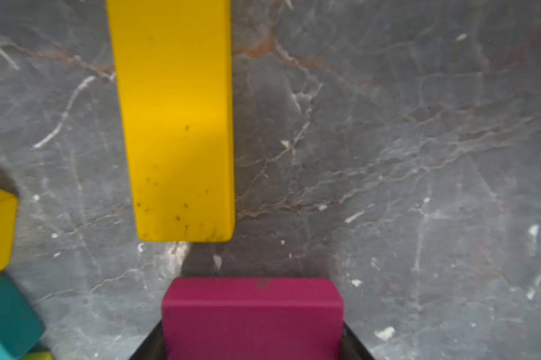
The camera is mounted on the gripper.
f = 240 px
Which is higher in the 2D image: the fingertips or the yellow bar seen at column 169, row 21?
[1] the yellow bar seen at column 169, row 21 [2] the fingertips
[1]
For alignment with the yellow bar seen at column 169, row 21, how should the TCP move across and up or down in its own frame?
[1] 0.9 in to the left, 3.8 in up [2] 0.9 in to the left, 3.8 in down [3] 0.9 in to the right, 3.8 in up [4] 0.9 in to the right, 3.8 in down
[1]
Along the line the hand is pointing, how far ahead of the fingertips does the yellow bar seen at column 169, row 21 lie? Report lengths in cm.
0.6 cm
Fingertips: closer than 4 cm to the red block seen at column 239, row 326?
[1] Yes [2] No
[1]
